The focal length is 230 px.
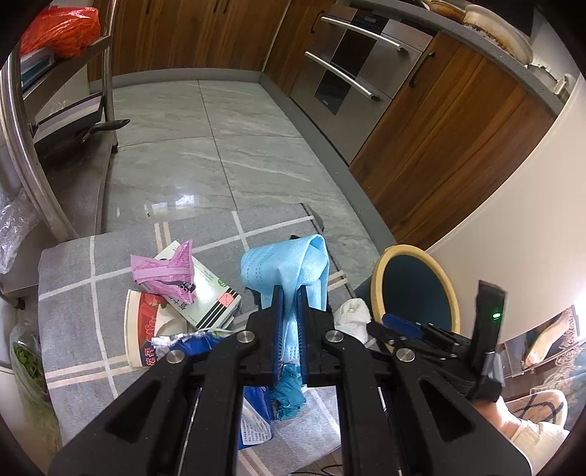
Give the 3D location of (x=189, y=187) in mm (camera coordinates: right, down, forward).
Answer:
(-318, -168, 649)

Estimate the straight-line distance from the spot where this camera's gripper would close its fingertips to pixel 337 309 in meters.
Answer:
0.202

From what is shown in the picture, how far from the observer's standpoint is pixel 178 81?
104.5 centimetres

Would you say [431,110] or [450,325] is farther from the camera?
[431,110]

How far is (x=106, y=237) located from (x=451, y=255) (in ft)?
2.219

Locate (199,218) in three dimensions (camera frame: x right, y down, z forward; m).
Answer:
(-0.145, -0.034, 0.338)

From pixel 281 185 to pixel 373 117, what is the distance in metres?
0.411

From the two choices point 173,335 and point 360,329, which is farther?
point 360,329

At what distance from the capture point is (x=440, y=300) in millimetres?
425

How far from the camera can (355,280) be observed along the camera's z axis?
2.210 feet

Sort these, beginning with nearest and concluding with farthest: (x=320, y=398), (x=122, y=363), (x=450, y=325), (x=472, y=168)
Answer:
(x=122, y=363) → (x=320, y=398) → (x=450, y=325) → (x=472, y=168)

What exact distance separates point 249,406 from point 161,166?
0.754 meters

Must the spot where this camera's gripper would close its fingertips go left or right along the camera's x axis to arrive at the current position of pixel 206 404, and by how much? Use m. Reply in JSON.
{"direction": "left", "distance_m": 0.022}

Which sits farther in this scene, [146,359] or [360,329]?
[360,329]

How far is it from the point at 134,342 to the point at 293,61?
1340 mm

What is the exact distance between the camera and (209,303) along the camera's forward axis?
260mm

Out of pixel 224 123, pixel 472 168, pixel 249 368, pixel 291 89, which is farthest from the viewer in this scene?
pixel 291 89

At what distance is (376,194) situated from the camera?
722mm

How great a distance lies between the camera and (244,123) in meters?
0.948

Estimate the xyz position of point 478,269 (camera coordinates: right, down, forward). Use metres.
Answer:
(0.413, 0.064, 0.362)

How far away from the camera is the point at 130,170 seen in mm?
600

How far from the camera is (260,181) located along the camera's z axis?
763 mm

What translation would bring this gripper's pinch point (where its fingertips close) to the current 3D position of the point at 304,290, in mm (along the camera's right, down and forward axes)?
(8, -10, -20)

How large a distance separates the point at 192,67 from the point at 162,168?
3.080 ft

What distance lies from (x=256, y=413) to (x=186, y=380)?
16.8 cm

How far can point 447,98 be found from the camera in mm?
405

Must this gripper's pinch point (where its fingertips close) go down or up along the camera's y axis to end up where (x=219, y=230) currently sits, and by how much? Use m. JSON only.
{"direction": "up", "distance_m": 0.049}
